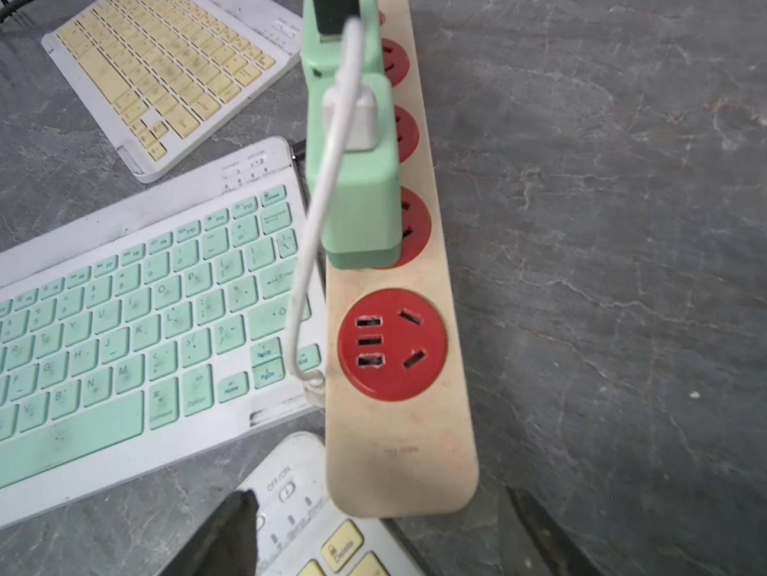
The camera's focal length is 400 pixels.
**Question:** Looking at the wrist camera feed, what's the up/down separation between the green charger and the gripper's pointing line? In cm, please. A rough figure will do. Say it as you would aloud.
**Answer:** Up by five centimetres

**Question:** Figure out whether the green-keyed keyboard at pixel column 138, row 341 lies left or right of the hand.
**Answer:** Left

**Question:** How far from the camera would you say the green-keyed keyboard is? In cm, please. A rough figure will do. Say it as you would aloud.
**Answer:** Nineteen centimetres

**Question:** What is the remaining forward travel for the fingers to reach the cream power strip? In cm, please. A rough figure will do. Say it as you would aloud.
**Answer:** Two centimetres

**Question:** Please check if the fingers are aligned to the cream power strip within 3 centimetres.
**Answer:** Yes

